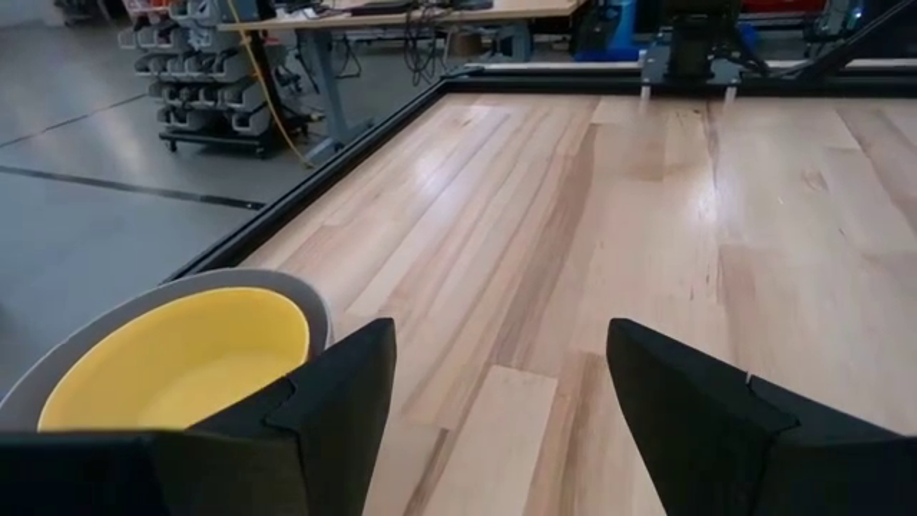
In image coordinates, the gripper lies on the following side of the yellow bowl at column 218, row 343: right.
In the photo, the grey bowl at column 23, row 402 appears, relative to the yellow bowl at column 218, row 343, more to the left.
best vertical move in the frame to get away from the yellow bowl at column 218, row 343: up
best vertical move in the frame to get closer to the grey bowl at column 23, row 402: down
